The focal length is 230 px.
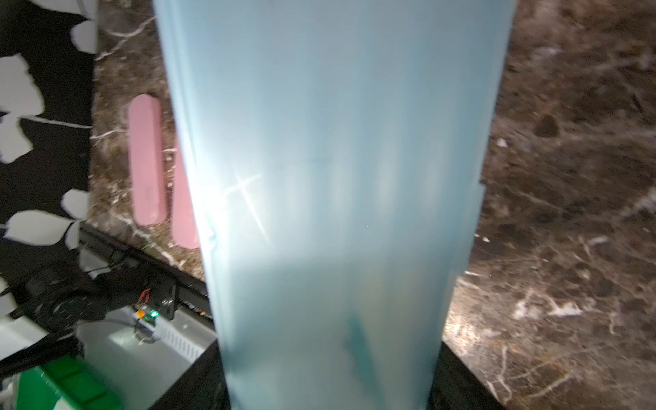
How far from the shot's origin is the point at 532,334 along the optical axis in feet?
0.63

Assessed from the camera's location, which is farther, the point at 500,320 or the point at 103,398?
the point at 103,398

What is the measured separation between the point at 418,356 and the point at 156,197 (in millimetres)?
473

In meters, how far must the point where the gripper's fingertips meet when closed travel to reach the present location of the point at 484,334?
0.19

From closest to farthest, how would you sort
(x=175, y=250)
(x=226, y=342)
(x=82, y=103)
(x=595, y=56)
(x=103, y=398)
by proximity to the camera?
(x=226, y=342) < (x=595, y=56) < (x=175, y=250) < (x=103, y=398) < (x=82, y=103)

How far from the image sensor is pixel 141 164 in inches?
16.74

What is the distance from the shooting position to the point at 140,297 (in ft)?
1.32

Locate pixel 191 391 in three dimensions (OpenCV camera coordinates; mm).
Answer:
(-37, 47, 63)

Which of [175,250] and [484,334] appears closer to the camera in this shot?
[484,334]

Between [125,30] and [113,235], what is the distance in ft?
1.33

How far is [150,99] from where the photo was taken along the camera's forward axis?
41.4 centimetres

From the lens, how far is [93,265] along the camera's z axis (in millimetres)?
541

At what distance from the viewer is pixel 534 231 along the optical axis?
0.619 feet

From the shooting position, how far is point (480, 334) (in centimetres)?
20.7

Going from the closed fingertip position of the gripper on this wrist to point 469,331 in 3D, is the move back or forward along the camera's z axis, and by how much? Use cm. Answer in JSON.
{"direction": "forward", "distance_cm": 11.6}

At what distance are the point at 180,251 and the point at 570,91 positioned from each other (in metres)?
0.52

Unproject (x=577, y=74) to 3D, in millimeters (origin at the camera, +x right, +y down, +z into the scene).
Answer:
(192, -95, 174)

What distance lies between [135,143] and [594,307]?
0.65 m

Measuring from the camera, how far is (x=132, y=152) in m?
0.44

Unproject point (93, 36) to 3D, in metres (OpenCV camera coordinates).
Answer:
(-0.534, -0.372, 0.530)

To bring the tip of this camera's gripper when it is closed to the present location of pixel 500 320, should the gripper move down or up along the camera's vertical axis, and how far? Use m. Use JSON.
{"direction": "down", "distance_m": 0.040}

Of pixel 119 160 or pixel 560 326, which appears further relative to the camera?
pixel 119 160

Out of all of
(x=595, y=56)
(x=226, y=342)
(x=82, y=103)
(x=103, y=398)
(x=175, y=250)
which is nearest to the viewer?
(x=226, y=342)

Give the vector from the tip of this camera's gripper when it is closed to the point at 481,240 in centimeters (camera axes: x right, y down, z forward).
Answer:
(14.0, -2.5, 11.0)

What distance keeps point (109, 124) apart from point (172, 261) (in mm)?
352

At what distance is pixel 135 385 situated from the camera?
17.92 inches

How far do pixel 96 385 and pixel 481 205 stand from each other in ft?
2.56
